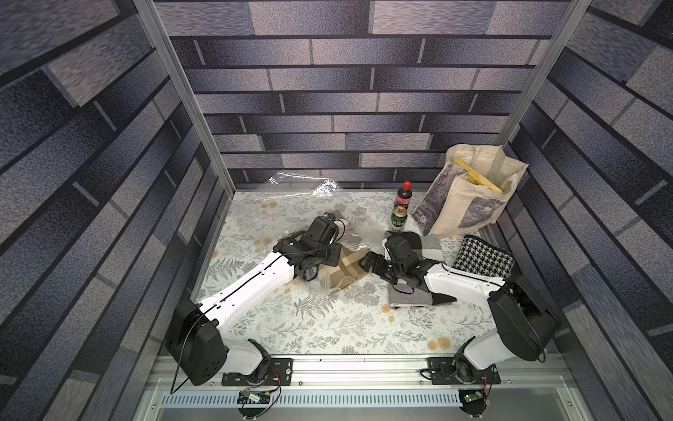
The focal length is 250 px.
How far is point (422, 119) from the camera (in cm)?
100.2
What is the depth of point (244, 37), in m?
0.779
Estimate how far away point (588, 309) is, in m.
0.695
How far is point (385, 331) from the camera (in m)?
0.833
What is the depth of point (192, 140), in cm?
96.7
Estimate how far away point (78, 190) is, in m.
0.530
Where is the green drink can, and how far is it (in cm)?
(399, 216), 99.2 cm
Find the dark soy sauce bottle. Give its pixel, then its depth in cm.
(403, 197), 107.0 cm
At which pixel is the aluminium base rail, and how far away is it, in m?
(537, 389), 0.763 m
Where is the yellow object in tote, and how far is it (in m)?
(471, 175), 0.933 m
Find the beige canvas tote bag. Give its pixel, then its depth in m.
(477, 181), 0.920 m
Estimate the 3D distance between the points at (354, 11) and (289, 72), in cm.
26.9
